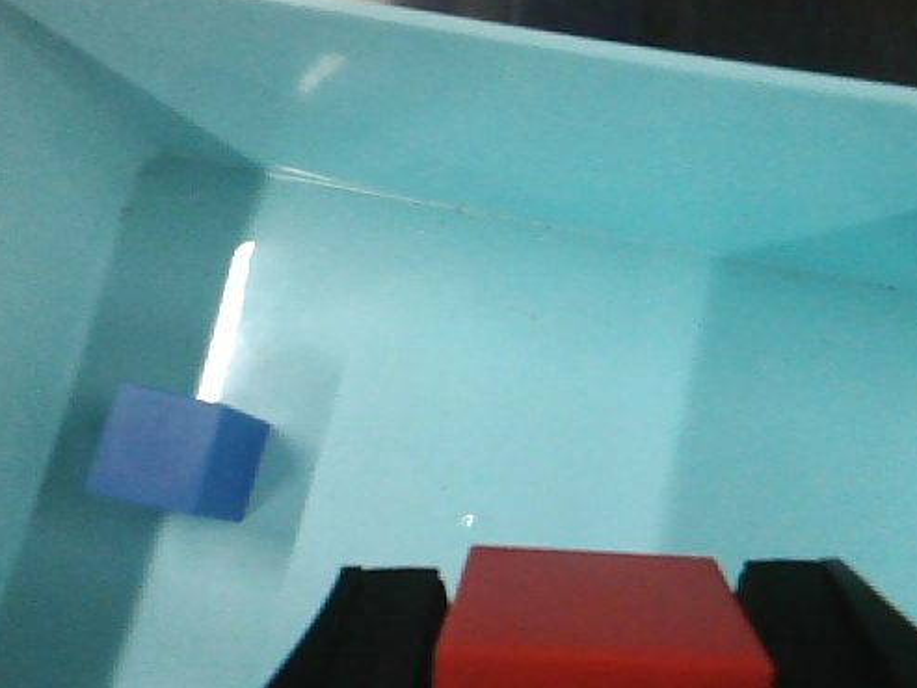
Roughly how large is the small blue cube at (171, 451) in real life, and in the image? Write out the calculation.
Real size ≈ 4.8 cm
Edges: (103, 435), (256, 473)
Size in the image = √((256 - 103)² + (473 - 435)²) = 158 px
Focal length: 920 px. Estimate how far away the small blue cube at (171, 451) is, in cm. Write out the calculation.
Depth = focal length × real size / size in the image = 920 × 4.8 / 158 = 27.9 cm
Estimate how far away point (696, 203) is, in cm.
29.5
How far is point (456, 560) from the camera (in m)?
0.306
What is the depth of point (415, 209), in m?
0.337
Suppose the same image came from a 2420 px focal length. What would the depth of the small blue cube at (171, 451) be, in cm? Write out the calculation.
Depth = focal length × real size / size in the image = 2420 × 4.8 / 158 = 73.5 cm
